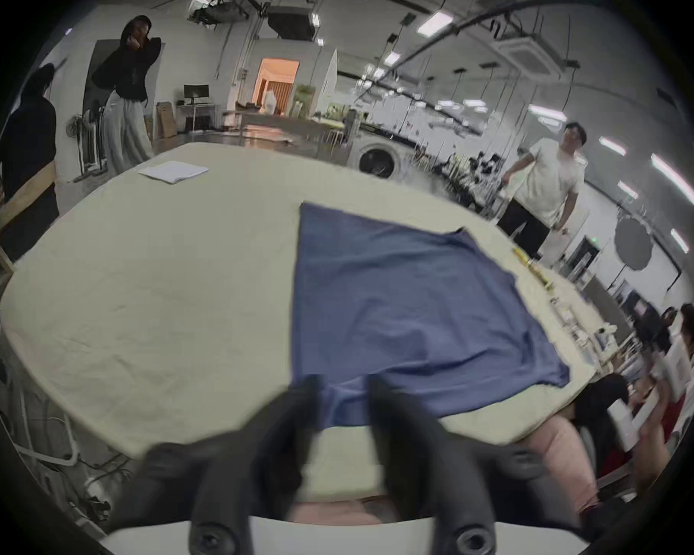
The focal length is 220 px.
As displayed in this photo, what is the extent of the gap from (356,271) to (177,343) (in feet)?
0.940

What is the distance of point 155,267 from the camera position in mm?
227

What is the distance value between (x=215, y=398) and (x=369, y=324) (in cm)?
21.3

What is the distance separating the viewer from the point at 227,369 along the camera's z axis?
0.612 ft

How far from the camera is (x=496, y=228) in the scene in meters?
1.130

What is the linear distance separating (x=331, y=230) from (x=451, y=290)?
0.923 ft

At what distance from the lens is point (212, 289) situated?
24.5 centimetres

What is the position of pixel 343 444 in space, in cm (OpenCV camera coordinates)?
(-0.3, 16.5, 17.2)

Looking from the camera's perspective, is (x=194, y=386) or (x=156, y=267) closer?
(x=194, y=386)

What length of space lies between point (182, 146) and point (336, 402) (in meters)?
1.017

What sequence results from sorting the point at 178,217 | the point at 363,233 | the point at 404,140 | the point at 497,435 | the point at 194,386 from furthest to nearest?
the point at 404,140 → the point at 363,233 → the point at 178,217 → the point at 497,435 → the point at 194,386

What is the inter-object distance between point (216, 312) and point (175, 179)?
1.447 ft

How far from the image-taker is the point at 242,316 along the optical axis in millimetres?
237

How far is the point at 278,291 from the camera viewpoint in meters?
0.283

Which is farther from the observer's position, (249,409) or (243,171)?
(243,171)

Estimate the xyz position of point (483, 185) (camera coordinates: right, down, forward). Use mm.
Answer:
(3206, -2172, 4164)

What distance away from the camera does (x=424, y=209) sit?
781 millimetres

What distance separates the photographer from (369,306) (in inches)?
12.62

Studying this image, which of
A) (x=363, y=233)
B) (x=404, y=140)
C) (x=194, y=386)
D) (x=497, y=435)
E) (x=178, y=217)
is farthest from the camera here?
(x=404, y=140)

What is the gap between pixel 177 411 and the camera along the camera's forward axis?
0.439 ft

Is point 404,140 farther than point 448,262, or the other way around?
point 404,140

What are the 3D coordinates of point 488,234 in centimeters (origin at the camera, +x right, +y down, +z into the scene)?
(71.0, -21.9, 92.3)

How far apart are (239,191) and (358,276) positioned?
348mm
